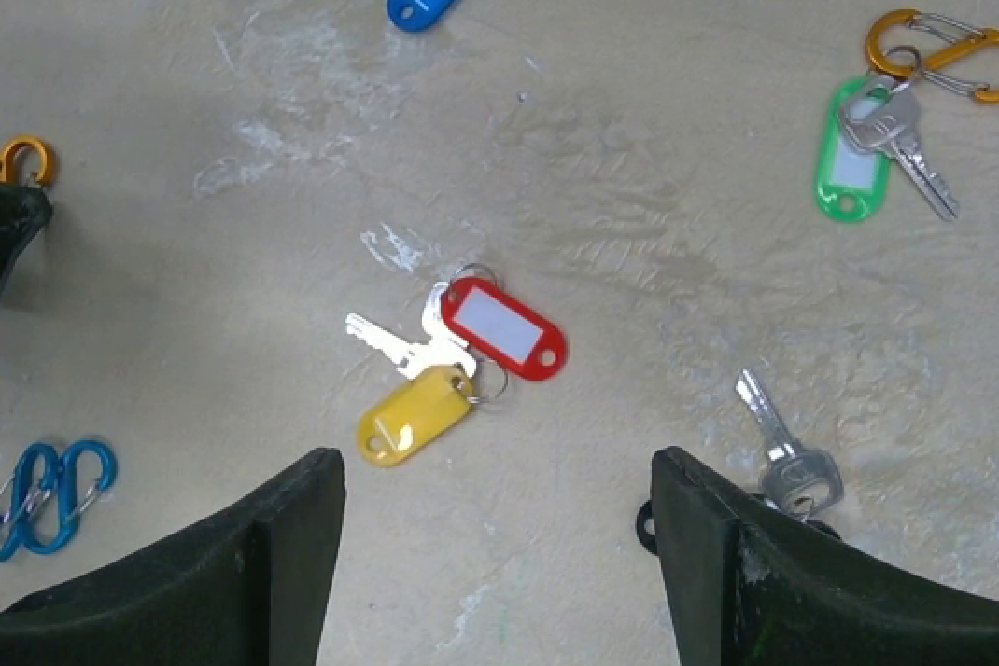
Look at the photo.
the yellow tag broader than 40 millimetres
no

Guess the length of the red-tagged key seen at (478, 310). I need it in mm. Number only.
49

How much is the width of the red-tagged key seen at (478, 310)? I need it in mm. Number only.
21

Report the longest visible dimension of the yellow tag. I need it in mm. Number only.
49

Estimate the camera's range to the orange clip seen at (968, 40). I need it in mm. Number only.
237

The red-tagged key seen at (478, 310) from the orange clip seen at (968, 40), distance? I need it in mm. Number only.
185

